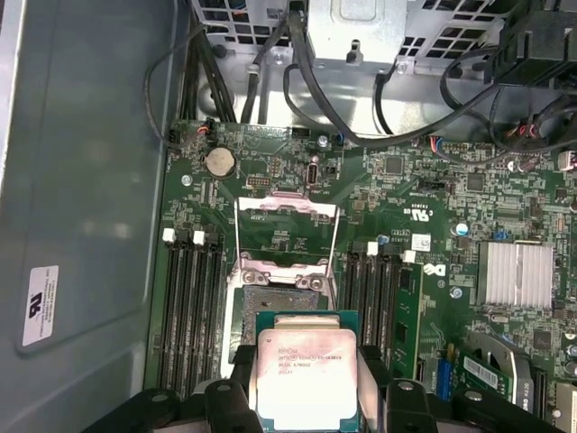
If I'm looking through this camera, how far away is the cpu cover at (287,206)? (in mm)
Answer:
251
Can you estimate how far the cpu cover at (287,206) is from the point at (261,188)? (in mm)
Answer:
23
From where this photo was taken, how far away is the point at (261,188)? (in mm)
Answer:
254
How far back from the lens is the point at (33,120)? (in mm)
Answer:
119
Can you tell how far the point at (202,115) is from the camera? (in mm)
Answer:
275
